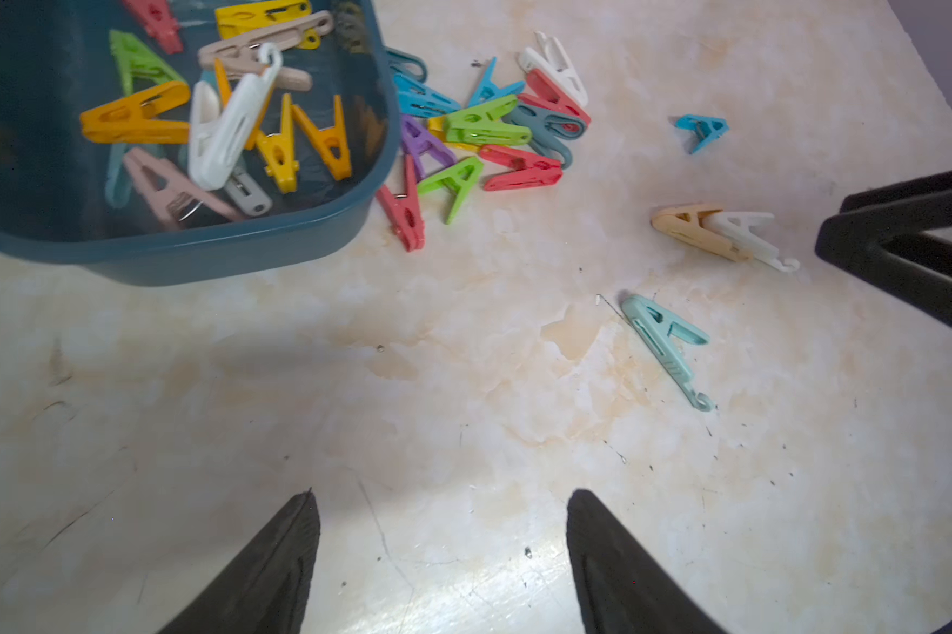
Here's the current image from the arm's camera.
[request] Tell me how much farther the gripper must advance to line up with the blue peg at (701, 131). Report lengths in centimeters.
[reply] I'd say 26.5 centimeters.
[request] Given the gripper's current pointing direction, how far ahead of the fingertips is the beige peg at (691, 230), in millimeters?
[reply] Estimated 188 millimeters.
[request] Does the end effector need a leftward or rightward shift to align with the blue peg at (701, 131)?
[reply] Right, as far as I can tell.
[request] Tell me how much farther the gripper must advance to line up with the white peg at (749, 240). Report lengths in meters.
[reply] That'd be 0.196 meters.
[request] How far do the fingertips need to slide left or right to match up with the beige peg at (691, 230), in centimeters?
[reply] Roughly 18.0 centimeters right.
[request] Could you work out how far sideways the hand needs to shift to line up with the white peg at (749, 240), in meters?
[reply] 0.229 meters right or so.
